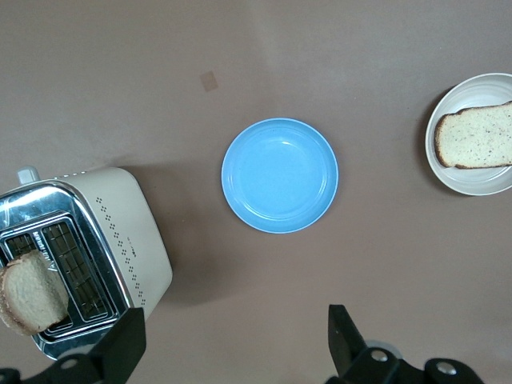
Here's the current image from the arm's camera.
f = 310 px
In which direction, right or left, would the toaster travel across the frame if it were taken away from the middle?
left
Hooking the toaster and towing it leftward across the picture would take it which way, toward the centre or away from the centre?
away from the centre
